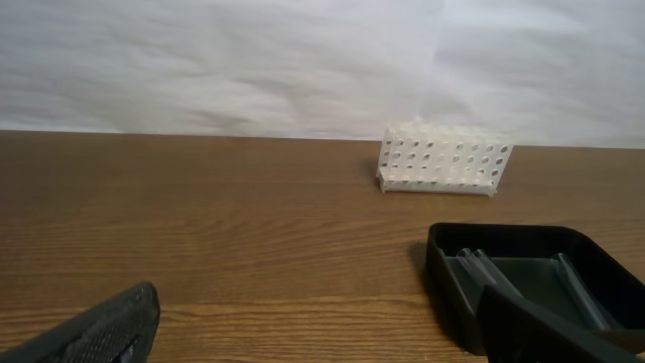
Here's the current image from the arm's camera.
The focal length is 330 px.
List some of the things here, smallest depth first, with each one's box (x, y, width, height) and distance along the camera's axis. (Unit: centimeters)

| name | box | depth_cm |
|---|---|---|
| clear plastic tube | [552, 253, 59, 77] | 35.3 |
| black plastic tray | [426, 223, 219, 132] | 38.0 |

